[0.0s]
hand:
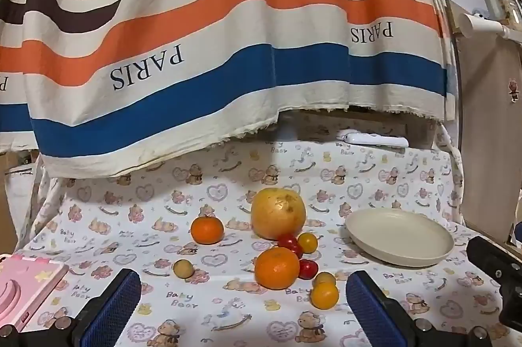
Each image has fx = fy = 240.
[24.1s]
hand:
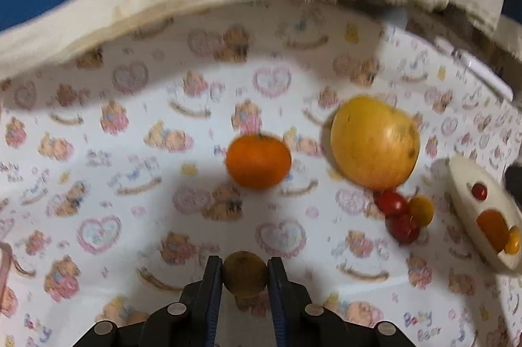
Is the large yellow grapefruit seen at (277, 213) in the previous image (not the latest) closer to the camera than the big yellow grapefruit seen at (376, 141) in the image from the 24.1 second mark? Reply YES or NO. NO
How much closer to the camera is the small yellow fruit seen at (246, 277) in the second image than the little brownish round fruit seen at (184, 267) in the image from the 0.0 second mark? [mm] 166 millimeters
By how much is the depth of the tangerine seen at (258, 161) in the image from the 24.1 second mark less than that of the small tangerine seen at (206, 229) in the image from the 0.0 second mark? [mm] 184 millimeters
